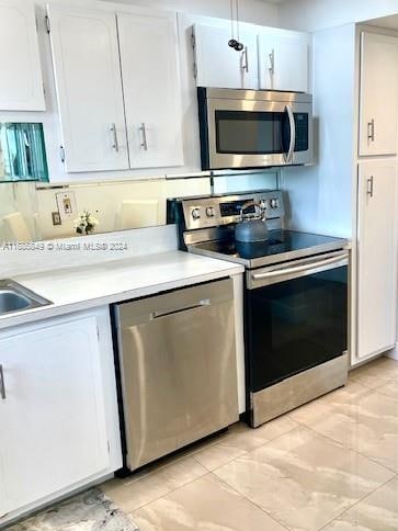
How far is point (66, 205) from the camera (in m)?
2.56
